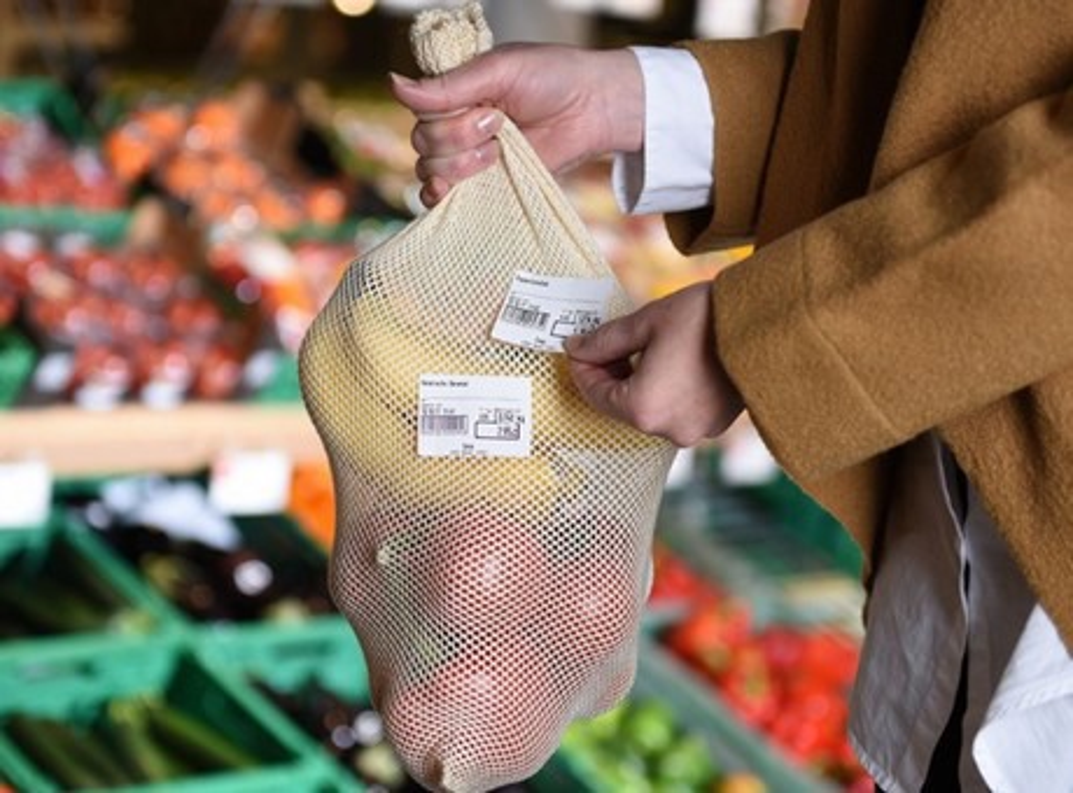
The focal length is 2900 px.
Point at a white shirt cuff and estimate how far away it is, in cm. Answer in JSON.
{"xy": [668, 138], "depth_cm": 164.5}
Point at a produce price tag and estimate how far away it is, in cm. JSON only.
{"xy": [551, 309], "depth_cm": 152.3}
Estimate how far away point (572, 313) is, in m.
1.525
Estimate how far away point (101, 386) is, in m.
2.381
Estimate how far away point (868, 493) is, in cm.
158.1
